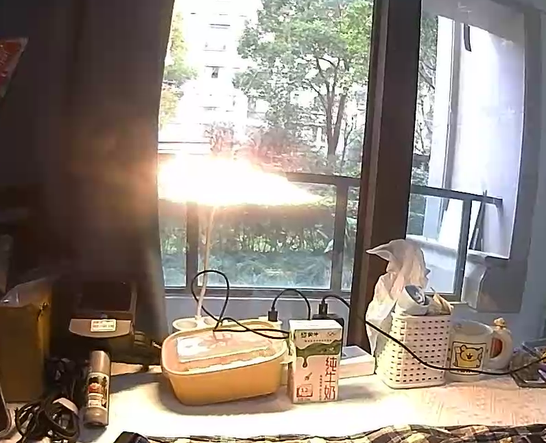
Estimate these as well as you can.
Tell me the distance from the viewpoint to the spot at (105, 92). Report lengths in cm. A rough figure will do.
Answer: The spot at (105, 92) sits about 55 centimeters away.
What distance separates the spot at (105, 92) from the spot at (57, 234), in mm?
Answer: Straight line: 211 millimeters.
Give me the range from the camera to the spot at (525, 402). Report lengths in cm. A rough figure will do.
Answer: 50 centimeters.
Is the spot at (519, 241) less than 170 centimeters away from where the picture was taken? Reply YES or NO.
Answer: NO.
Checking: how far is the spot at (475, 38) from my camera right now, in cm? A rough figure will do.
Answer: About 237 centimeters.
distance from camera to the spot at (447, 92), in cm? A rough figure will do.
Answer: Around 284 centimeters.
